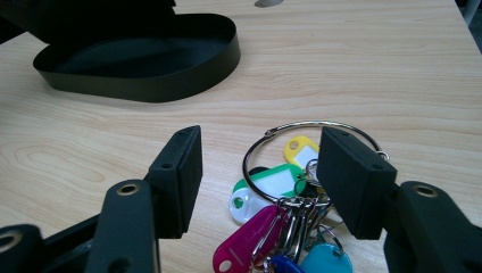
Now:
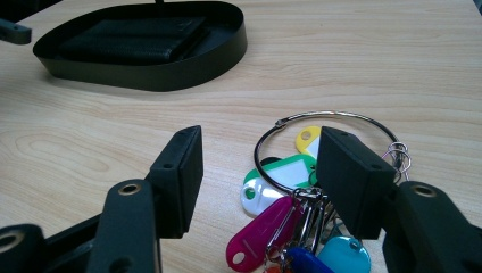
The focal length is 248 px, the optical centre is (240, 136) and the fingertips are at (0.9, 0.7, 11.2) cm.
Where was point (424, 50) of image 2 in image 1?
[411, 59]
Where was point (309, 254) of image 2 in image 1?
[291, 262]
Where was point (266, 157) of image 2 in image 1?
[255, 167]
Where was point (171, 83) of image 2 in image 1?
[166, 94]
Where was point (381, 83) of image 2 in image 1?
[368, 92]
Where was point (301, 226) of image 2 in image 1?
[286, 235]
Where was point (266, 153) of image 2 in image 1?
[255, 162]
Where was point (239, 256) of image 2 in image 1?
[225, 264]
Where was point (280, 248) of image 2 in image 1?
[264, 256]
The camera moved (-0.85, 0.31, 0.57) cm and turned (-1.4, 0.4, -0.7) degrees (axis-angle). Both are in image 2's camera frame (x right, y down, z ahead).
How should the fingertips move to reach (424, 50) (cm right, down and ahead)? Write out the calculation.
In image 1: (411, 59)
Lens distortion: small
With the camera's turn undone = (411, 59) rotated by (1.4, -0.4, 0.7) degrees = (411, 55)
Shift in x = 411 - 424 = -13 px
Pixels from centre = 411 - 240 = 171 px
Depth = (focal length * move right - pixels from centre * move ahead) / shift = (248 * (-0.85) - 171 * 0.57) / (-13) = (-210.8 - 97.47) / (-13) = -308.27 / (-13) = 23.7 cm
Right of the camera ~ 17.8 cm
Down from the camera ~ -8.3 cm
From the fingertips = (right, down, depth) - fingertips = (17.8, -8.3, 23.7) - (0.9, 0.7, 11.2) = (16.9, -9.0, 12.5) cm
Between the fingers? no
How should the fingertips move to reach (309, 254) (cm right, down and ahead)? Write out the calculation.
In image 1: (291, 262)
Lens distortion: small
With the camera's turn undone = (291, 262) rotated by (1.4, -0.4, 0.7) degrees = (287, 255)
Shift in x = 287 - 309 = -22 px
Pixels from centre = 287 - 240 = 47 px
Depth = (focal length * move right - pixels from centre * move ahead) / shift = (248 * (-0.85) - 47 * 0.57) / (-22) = (-210.8 - 26.79) / (-22) = -237.59 / (-22) = 10.8 cm
Right of the camera = (x - centre x) * depth / focal length = (309 - 240) * 10.8 / 248 = 3.0 cm
Down from the camera = (y - centre y) * depth / focal length = (254 - 136) * 10.8 / 248 = 5.1 cm
From the fingertips = (right, down, depth) - fingertips = (3.0, 5.1, 10.8) - (0.9, 0.7, 11.2) = (2.1, 4.4, -0.4) cm
Between the fingers? no
